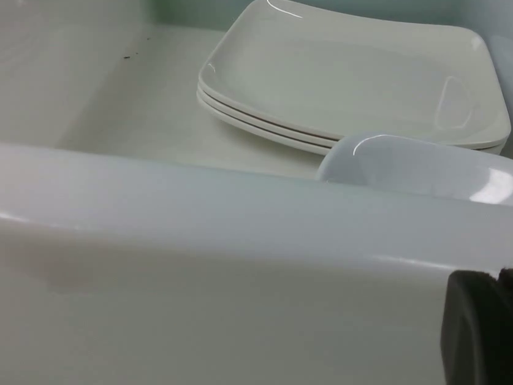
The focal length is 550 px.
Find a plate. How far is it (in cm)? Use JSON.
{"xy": [336, 74], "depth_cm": 48.0}
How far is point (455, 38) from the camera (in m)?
0.525
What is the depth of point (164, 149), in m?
0.407
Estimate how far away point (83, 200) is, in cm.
13.4
